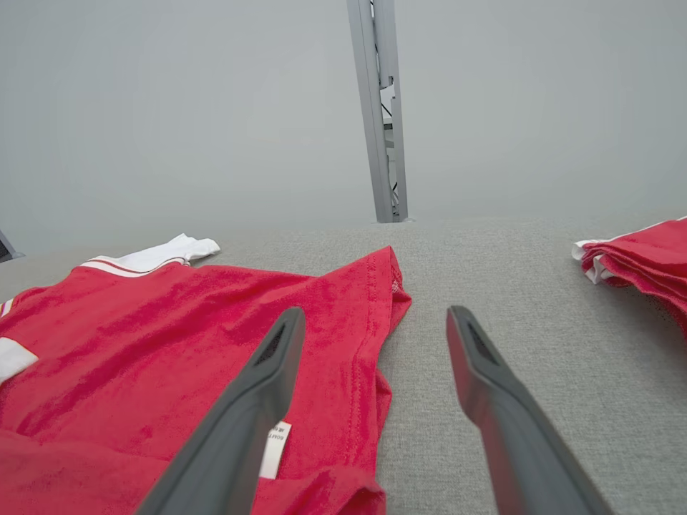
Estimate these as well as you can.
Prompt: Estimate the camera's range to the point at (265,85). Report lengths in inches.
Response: approx. 26.5 in

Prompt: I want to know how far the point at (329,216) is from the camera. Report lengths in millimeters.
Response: approx. 776 mm

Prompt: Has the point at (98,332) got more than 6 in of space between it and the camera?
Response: yes

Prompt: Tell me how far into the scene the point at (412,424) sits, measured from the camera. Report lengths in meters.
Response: approx. 0.184 m

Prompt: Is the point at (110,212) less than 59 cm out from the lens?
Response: no

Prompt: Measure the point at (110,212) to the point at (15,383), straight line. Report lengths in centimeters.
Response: approx. 70.7 cm

